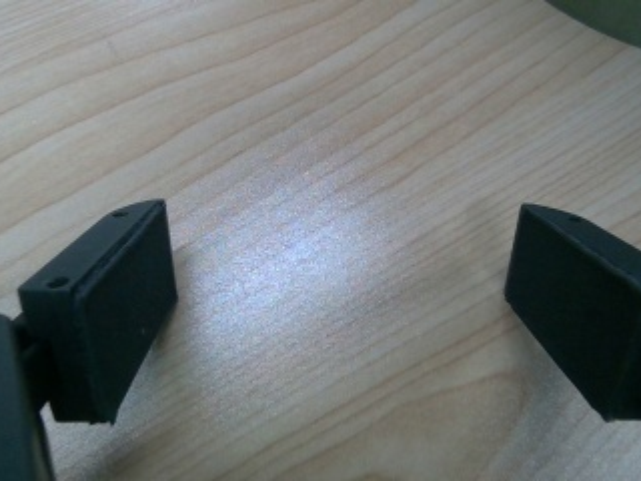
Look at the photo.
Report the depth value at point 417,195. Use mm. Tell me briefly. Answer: Close to 116 millimeters.
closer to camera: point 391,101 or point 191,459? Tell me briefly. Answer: Point 191,459 sits closer.
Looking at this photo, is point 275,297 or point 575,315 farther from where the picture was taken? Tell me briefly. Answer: That's point 275,297.
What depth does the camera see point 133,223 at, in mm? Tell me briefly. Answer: Its depth is about 80 millimeters.
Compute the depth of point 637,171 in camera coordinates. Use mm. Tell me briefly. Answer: 124 millimeters, roughly.
